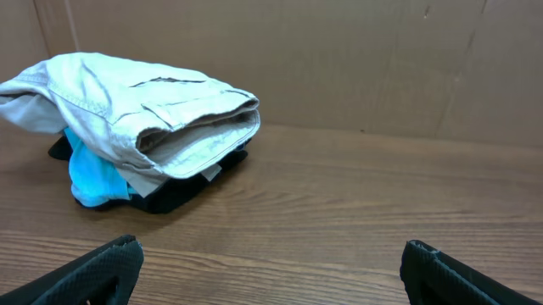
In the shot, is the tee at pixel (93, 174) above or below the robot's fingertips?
Above.
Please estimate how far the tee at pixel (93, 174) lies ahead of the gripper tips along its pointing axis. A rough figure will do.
0.22 meters.
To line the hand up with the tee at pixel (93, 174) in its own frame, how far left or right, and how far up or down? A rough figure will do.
Left 0.22 meters, then down 0.10 meters.
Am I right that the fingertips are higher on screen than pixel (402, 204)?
No.
